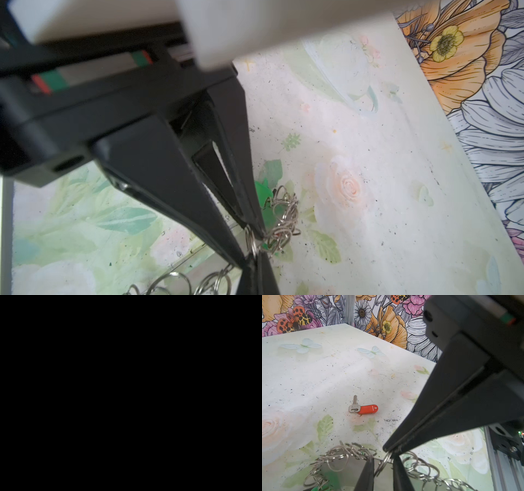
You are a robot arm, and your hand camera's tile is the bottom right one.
(1) Give the straight-line distance between the red key located at [364, 409] and the tool tip. Answer in centimeters.
Solution: Looks like 19.8 cm.
